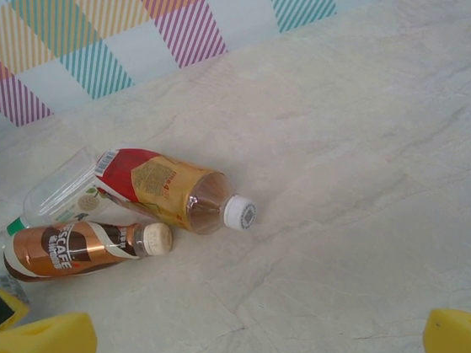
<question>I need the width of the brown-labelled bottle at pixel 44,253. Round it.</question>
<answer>5cm</answer>
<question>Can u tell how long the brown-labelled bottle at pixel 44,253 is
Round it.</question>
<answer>17cm</answer>
